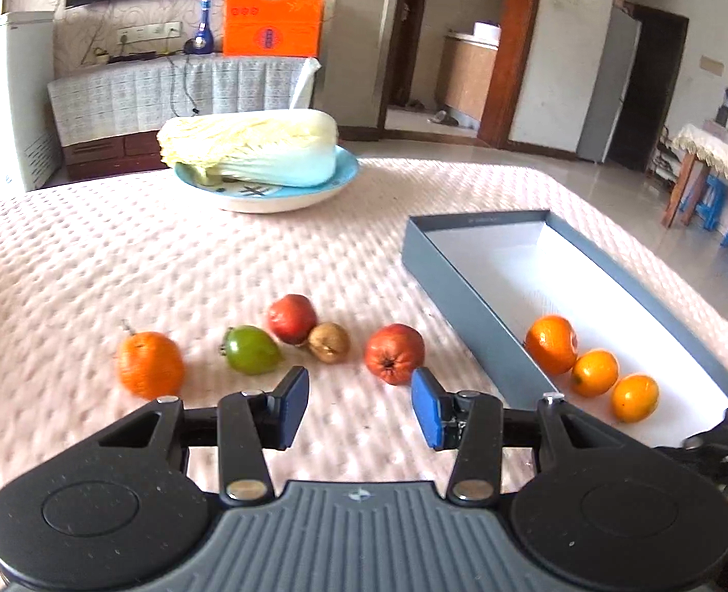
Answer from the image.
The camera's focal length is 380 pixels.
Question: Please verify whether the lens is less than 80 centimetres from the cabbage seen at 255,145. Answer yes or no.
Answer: Yes

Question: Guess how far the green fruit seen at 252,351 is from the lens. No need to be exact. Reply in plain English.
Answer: Estimated at 20 centimetres.

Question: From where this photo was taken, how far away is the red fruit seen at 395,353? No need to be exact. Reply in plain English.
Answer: That's 21 centimetres.

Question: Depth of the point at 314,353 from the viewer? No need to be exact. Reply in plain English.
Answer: I'd estimate 22 centimetres.

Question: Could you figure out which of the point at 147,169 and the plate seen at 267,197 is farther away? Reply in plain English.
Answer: The point at 147,169 is further away.

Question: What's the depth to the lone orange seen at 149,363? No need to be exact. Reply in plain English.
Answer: It's about 17 centimetres away.

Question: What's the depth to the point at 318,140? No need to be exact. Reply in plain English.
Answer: Around 36 centimetres.

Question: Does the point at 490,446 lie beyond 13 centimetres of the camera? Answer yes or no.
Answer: No

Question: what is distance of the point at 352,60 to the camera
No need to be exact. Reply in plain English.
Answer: I'd estimate 179 centimetres.

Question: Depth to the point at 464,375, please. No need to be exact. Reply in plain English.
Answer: I'd say 23 centimetres.

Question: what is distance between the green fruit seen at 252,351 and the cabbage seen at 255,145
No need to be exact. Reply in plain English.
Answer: About 23 centimetres apart.

